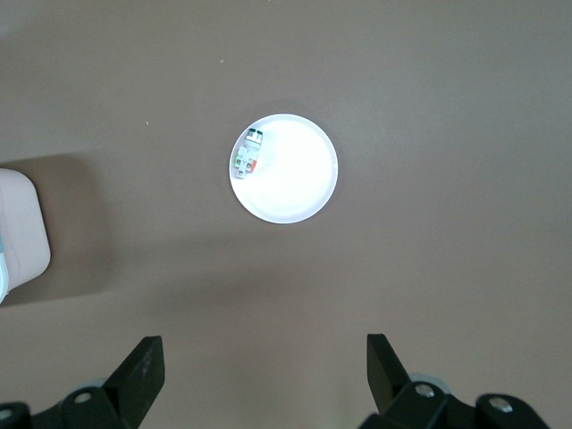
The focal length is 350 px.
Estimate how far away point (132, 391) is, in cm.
12.0
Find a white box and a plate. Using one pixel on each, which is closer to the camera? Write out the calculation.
White box: pixel (24, 248), depth ≈ 54.7 cm
Plate: pixel (290, 183), depth ≈ 60.5 cm
Depths: 54.7 < 60.5
Answer: white box
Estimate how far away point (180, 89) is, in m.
0.591
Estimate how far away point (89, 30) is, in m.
0.583
